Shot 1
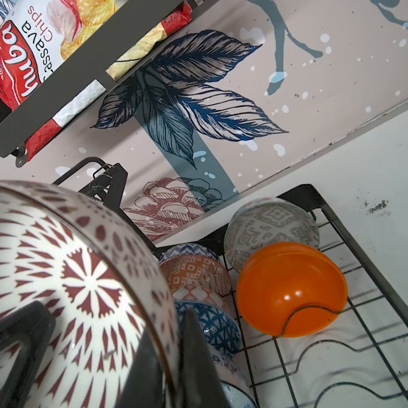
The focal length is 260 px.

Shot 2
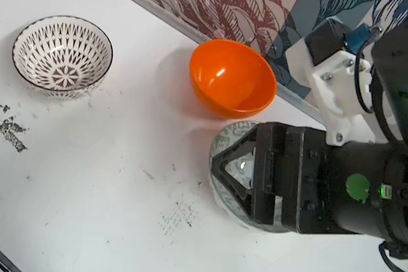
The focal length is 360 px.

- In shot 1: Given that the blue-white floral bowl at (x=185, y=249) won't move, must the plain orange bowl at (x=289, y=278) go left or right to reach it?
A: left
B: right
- A
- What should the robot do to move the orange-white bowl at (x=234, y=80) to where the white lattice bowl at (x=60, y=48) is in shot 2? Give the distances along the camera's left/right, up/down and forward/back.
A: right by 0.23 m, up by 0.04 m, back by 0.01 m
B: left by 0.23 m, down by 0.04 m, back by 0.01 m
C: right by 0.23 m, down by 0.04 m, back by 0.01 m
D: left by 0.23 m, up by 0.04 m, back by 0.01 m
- D
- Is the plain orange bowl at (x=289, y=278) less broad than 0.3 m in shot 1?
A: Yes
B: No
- A
